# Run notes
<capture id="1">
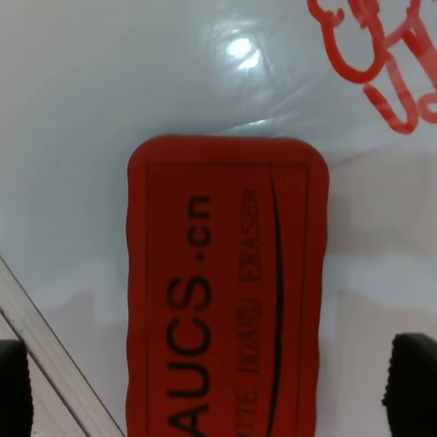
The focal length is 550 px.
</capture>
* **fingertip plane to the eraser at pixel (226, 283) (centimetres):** 3.8
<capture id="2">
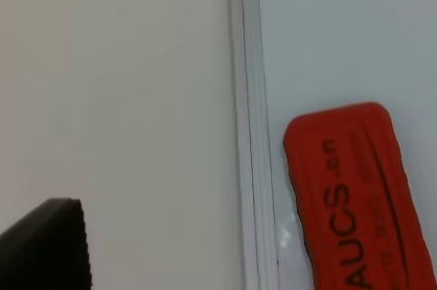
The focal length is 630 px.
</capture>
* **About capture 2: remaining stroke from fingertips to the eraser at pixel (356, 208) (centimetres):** 15.3
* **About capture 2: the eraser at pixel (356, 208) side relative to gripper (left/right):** right
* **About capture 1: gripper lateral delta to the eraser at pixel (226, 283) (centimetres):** 0.7 right
